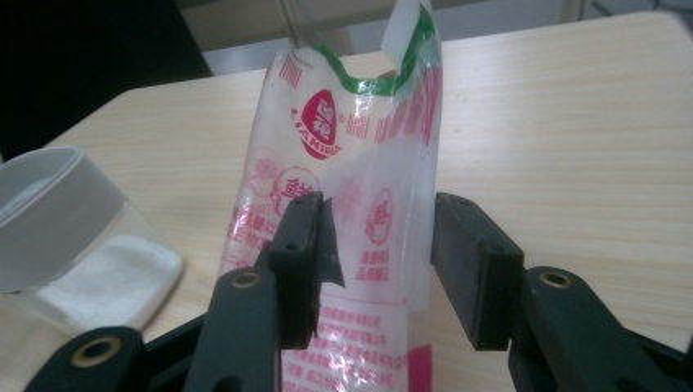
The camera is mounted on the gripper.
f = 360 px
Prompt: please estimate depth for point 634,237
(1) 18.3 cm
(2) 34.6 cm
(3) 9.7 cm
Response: 1

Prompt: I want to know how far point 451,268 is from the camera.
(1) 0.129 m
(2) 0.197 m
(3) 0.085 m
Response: 3

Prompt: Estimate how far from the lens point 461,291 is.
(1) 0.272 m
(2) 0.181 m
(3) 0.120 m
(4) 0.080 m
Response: 4

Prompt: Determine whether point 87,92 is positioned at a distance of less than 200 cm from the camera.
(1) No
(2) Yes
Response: 2

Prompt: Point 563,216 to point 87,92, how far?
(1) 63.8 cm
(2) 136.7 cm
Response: 2

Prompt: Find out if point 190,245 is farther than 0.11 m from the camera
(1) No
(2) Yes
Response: 2

